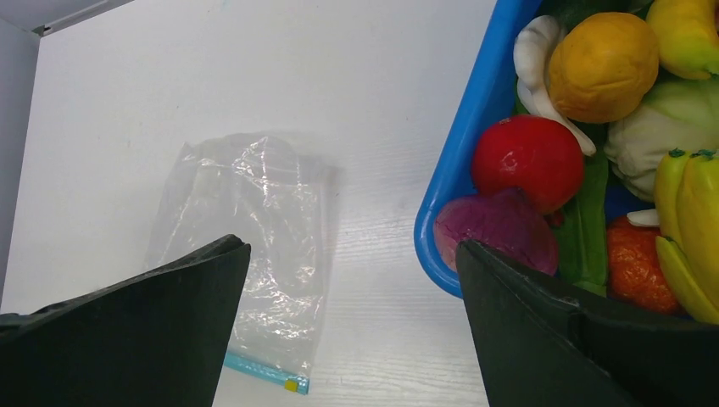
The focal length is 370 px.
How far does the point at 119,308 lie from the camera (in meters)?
0.08

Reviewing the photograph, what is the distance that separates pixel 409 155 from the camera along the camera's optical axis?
1.324 feet

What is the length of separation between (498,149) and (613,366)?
204 mm

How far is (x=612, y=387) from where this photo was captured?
0.202 feet

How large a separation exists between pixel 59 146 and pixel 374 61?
57.2 cm

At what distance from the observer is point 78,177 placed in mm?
593

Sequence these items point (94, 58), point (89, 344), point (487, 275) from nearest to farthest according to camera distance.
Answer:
point (89, 344) → point (487, 275) → point (94, 58)

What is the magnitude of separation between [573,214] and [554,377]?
0.737ft

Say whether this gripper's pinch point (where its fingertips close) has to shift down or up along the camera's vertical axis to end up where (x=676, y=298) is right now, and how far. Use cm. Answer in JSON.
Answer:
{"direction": "down", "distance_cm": 4.3}

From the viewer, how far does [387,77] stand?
0.43 m

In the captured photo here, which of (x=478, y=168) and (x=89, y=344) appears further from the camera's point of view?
(x=478, y=168)

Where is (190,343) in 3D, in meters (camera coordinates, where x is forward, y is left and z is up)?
(0.099, 0.045, -0.039)

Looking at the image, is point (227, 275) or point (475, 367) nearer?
point (227, 275)

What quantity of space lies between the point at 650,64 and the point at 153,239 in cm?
56.2

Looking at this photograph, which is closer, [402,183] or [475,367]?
[475,367]

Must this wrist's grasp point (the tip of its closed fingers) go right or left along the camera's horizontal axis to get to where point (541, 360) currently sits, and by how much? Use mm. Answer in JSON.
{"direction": "right", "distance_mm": 45}

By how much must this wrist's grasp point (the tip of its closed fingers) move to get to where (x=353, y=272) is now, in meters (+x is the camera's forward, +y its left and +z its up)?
(0.252, 0.000, -0.059)

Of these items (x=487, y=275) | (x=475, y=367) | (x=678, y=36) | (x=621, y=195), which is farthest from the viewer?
(x=475, y=367)

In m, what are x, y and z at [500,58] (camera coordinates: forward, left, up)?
(0.261, -0.103, 0.103)

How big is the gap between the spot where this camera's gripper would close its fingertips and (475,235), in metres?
0.09

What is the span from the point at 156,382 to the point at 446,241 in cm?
16.5

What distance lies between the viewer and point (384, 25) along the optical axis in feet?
1.46

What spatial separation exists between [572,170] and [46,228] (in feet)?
2.46

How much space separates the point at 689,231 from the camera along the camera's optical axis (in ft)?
0.65

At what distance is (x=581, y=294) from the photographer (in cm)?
8.8

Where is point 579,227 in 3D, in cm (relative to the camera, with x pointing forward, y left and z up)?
(26.3, -16.1, -1.9)

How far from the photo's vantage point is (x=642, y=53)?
0.20 metres
